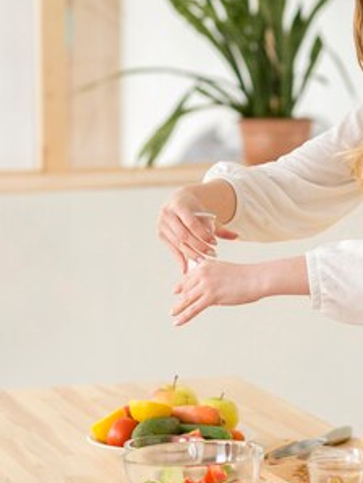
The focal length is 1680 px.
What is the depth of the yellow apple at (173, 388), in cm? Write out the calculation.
Opposite edges: (173, 378), (197, 403)
Actual size ≈ 5.3 cm
Size in pixels = √((197 − 173)² + (403 − 378)²) = 35 px
Depth = focal length × actual size / size in pixels = 1680 × 5.3 / 35 = 254.4 cm
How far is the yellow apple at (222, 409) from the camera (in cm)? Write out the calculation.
Opposite edges: (206, 397), (236, 429)
Actual size ≈ 6.4 cm
Size in pixels = √((236 − 206)² + (429 − 397)²) = 44 px
Depth = focal length × actual size / size in pixels = 1680 × 6.4 / 44 = 244.4 cm
